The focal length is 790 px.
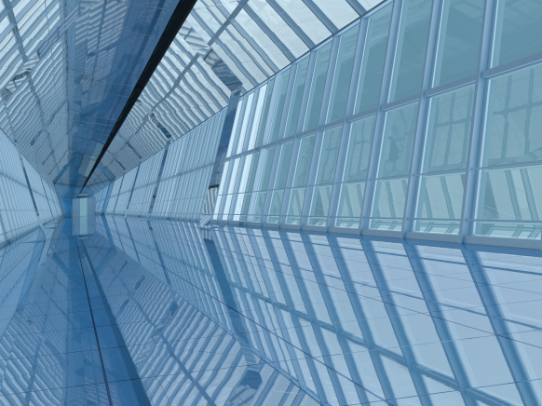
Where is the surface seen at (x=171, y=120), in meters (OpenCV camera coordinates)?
(-4.08, -3.27, 33.15)

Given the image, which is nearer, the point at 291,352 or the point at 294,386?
the point at 294,386

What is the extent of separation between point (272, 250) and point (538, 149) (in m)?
28.7

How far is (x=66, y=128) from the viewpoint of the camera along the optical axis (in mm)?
31864

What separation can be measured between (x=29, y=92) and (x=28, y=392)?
20.0 m

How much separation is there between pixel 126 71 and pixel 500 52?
85.2 ft

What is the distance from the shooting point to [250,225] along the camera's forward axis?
79.6 feet

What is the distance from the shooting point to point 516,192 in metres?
37.1

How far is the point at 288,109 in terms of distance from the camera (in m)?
23.2

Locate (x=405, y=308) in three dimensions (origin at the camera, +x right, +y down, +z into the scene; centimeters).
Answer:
(89, 65, 579)

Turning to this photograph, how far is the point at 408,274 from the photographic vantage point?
7.94 meters

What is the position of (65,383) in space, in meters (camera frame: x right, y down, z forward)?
(-0.98, 0.81, 4.20)

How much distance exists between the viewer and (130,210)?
62.4 m

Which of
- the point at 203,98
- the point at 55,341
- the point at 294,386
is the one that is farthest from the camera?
the point at 203,98

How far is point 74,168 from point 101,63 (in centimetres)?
4604

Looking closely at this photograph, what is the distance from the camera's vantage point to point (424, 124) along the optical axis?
13.4 m

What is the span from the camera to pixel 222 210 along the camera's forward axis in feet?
83.0

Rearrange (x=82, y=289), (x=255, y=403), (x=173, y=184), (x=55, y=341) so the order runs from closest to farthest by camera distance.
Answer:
(x=255, y=403)
(x=55, y=341)
(x=82, y=289)
(x=173, y=184)

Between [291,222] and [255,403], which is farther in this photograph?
[291,222]

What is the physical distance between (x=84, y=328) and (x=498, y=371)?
314cm

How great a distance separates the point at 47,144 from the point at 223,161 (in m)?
19.0

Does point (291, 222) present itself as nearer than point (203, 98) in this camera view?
No

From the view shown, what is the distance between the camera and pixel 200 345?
494 centimetres
